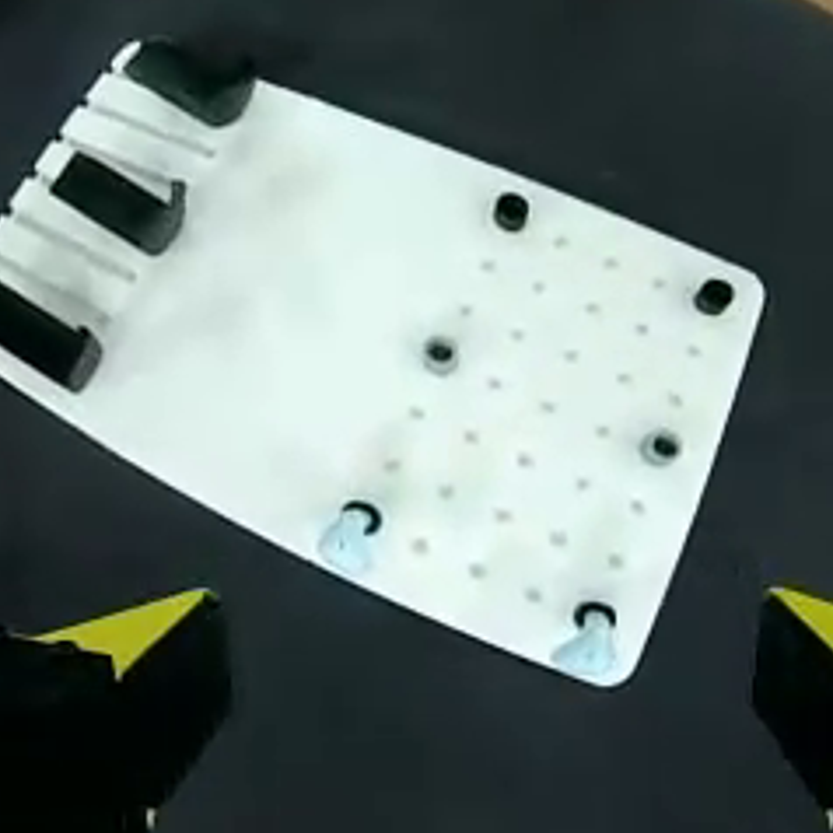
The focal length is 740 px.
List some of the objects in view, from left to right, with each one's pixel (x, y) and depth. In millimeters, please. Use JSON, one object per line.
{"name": "light blue plastic piece", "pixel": [344, 544], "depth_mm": 197}
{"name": "light blue plastic piece", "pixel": [589, 652], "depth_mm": 194}

